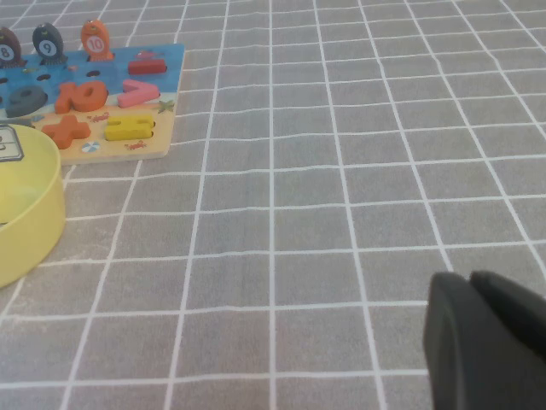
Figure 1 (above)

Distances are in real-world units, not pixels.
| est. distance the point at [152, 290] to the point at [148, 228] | 5 centimeters |
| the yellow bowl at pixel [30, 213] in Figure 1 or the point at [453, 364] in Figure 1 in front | the point at [453, 364] in Figure 1 |
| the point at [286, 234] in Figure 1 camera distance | 31 centimeters |
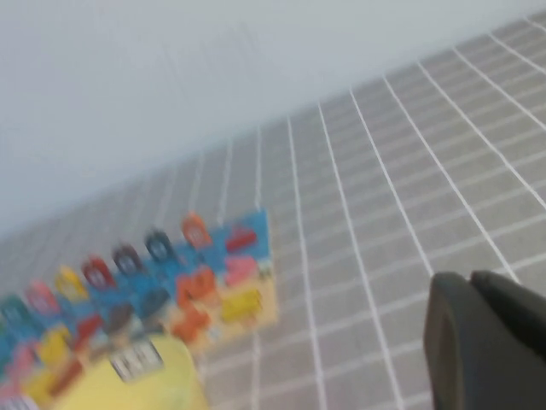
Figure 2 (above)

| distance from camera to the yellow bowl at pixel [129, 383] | 40 centimeters |
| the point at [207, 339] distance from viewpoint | 43 centimeters |
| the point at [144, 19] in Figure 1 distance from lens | 56 centimeters |
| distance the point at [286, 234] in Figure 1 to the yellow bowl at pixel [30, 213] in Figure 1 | 14 centimeters |
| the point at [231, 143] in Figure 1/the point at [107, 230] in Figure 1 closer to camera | the point at [107, 230] in Figure 1 |
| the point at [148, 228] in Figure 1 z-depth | 32 centimeters |
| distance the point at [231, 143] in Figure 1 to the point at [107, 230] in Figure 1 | 11 centimeters |
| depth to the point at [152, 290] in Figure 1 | 29 centimeters |
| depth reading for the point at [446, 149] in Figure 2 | 50 centimeters |
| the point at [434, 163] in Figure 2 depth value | 49 centimeters |
